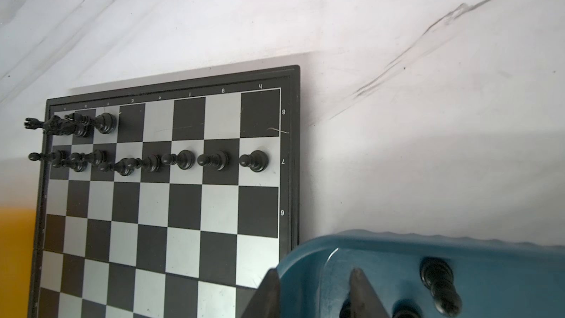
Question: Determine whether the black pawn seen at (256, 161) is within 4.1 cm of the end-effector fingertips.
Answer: No.

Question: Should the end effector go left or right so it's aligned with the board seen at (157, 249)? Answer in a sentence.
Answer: In the photo, the board seen at (157, 249) is found to the left of the gripper.

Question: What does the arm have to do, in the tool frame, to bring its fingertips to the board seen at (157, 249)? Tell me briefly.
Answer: Go 13.5 cm left, 8.4 cm down and 8.9 cm forward.

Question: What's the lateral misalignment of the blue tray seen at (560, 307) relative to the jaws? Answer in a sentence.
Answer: Seen from the wrist camera, the blue tray seen at (560, 307) is offset from the fingertips by 14.5 cm right.

